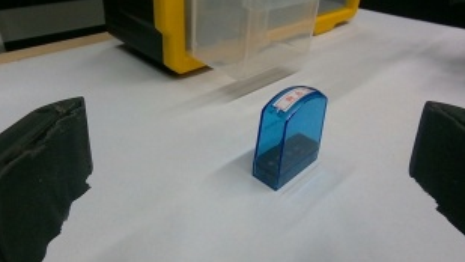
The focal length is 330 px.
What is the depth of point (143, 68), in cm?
38.1
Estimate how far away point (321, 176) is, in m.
0.23
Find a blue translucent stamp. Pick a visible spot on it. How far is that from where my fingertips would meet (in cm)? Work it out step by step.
Where the fingertips would meet: at (247, 121), depth ≈ 11.4 cm
Blue translucent stamp: at (294, 112), depth ≈ 19.4 cm
Forward = object depth − fingertip depth = 19.4 − 11.4 = 8.0 cm
Right of the fingertips ≈ 3.5 cm
Down from the fingertips ≈ 0.0 cm
Total distance = √(forward² + right² + down²) = √(8.0² + 3.5² + 0.0²) = 8.7 cm
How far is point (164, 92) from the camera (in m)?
0.33
